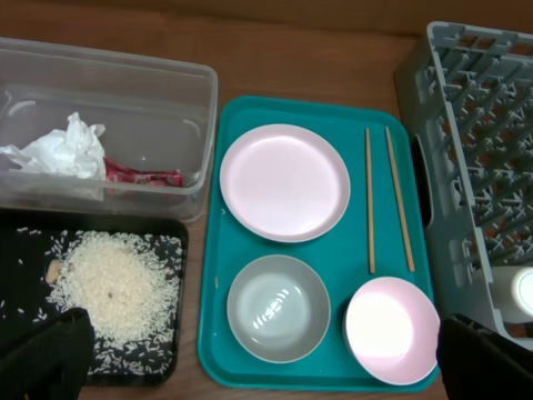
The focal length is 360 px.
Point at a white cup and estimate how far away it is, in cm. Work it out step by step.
Location: (526, 290)
Endpoints: (526, 267), (526, 321)
Apparent size = 321 − 267 = 54 px
Actual size ≈ 6.0 cm
Distance = focal length × actual size ÷ apparent size = 360 × 6.0 ÷ 54 = 40.0 cm
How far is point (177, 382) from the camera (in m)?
0.41
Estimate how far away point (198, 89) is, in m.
0.49
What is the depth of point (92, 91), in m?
0.51
